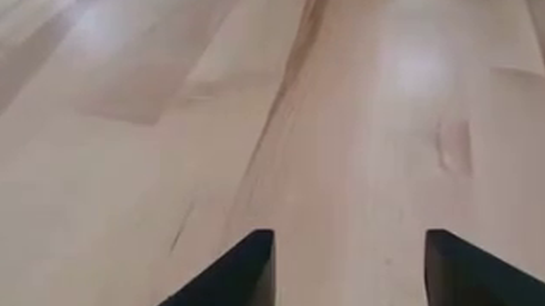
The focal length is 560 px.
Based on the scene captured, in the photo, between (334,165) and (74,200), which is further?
(334,165)

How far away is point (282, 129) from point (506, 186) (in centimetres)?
10.0

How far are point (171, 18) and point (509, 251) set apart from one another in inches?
8.93

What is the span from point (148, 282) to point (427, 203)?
11.1cm

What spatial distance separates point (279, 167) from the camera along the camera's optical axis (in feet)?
0.763

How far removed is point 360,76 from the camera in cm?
29.0

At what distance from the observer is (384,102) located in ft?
0.894

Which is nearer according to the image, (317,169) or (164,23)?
(317,169)

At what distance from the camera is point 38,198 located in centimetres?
21.3

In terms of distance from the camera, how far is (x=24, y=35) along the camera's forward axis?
0.306 metres

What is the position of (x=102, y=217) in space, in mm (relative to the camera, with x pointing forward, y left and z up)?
(208, 62, -24)

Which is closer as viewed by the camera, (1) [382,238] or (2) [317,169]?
(1) [382,238]

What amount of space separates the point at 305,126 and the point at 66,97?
11.2 cm

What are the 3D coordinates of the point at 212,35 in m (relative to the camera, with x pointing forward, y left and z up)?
(0.316, 0.033, 0.066)

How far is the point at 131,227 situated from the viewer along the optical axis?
0.670 ft

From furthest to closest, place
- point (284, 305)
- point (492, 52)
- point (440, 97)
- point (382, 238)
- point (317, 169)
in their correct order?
point (492, 52) > point (440, 97) > point (317, 169) > point (382, 238) > point (284, 305)

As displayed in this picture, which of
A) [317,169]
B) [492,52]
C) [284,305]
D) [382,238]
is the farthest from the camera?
[492,52]

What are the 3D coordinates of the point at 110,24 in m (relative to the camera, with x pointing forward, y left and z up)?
(0.319, 0.090, 0.072)

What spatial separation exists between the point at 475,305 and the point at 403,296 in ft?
0.357

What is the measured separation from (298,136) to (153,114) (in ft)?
0.218

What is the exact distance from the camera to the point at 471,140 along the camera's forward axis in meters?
0.254

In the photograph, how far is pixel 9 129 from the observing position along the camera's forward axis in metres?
0.244

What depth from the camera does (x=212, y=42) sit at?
1.020 ft
